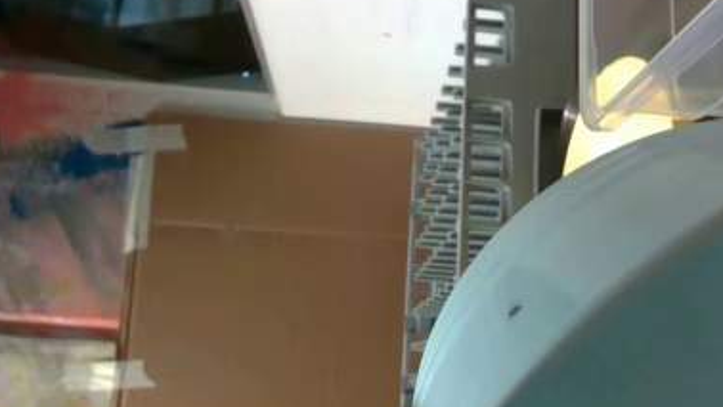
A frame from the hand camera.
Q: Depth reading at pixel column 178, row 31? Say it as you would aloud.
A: one hundred eighteen centimetres
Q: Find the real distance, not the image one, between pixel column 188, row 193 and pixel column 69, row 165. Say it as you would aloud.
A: twenty-two centimetres
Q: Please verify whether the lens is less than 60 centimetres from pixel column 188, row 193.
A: no
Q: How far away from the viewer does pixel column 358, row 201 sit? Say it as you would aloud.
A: one hundred eighteen centimetres
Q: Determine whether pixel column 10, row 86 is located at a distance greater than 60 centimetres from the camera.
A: yes
